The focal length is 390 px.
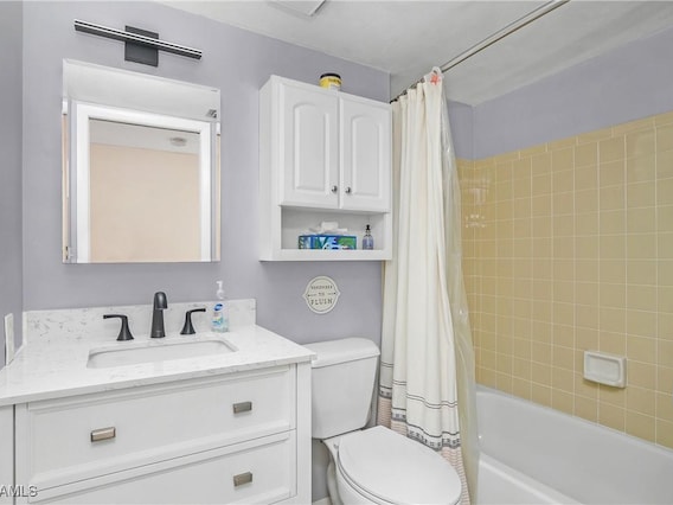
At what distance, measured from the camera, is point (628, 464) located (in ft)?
5.91

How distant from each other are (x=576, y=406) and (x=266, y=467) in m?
1.72

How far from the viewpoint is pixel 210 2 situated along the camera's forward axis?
1.60 metres

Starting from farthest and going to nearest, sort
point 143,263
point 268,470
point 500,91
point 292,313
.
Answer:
point 500,91 > point 292,313 > point 143,263 > point 268,470

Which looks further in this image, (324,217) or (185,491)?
(324,217)

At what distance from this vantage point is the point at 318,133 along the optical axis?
1.76m

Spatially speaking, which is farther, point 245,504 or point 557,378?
point 557,378

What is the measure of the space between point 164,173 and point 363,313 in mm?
1205

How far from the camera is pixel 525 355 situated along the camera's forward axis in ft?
7.71

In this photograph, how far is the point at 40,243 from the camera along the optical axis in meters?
1.40

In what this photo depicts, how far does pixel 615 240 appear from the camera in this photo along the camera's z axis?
1.95 metres

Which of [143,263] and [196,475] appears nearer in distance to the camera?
[196,475]

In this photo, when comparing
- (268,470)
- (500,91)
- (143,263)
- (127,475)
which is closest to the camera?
(127,475)

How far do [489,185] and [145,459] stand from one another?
2400 millimetres

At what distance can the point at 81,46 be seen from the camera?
1.47 m

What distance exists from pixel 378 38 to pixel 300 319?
1.41m

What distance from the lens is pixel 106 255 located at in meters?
1.47

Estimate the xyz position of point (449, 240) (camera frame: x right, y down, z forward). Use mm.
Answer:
(526, -58, 1807)

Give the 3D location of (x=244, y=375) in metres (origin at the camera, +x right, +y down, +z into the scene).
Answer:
(-0.29, 0.39, 1.22)

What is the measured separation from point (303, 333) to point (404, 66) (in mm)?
1545

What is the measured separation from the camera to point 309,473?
1326 millimetres

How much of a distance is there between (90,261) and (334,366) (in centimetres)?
107

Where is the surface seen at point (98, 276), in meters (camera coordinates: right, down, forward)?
(-0.91, 0.09, 1.49)
